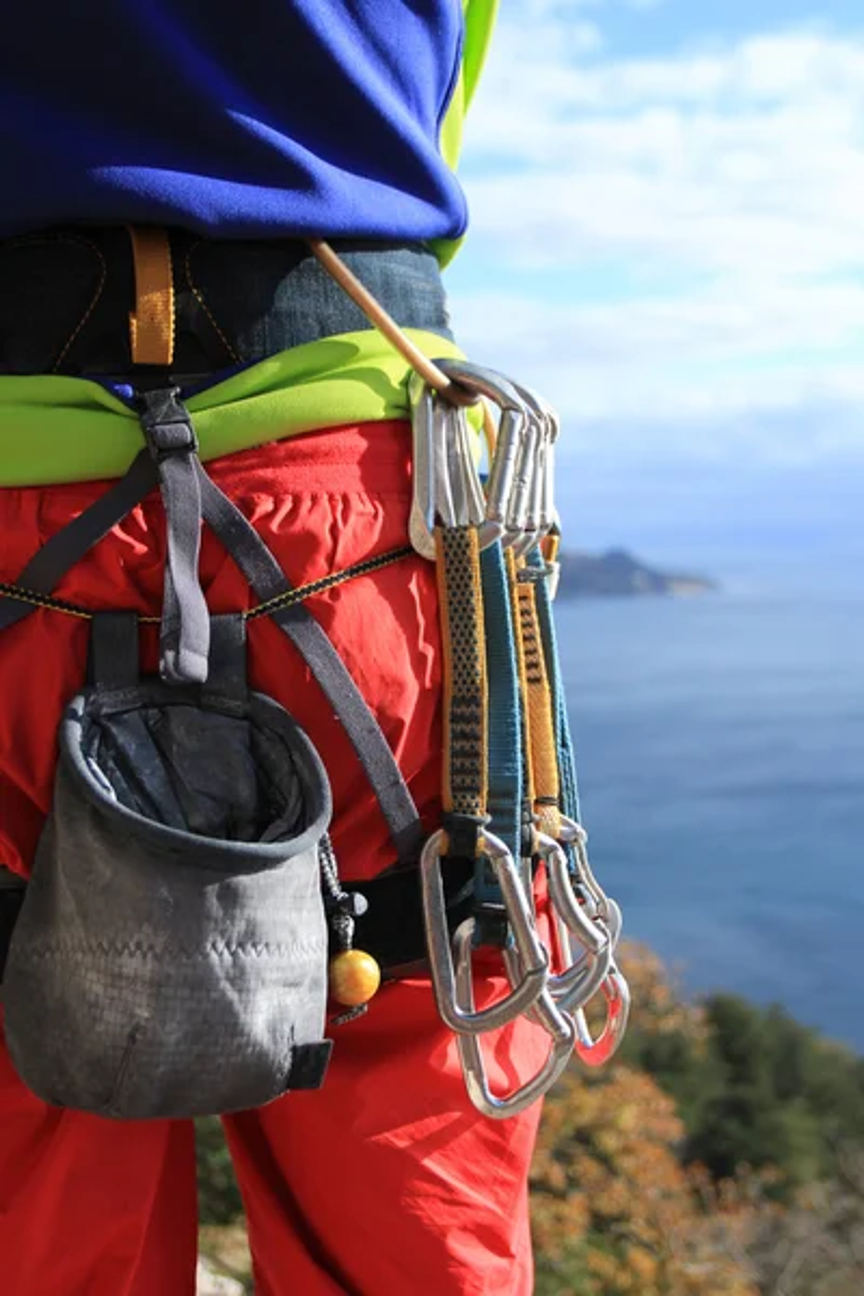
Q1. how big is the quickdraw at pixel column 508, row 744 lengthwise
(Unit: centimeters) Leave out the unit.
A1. 31.2

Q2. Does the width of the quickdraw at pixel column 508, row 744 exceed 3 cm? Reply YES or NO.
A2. YES

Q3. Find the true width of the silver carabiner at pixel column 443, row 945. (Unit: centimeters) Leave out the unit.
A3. 4.5

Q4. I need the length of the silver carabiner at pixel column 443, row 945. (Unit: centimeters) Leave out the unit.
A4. 8.5

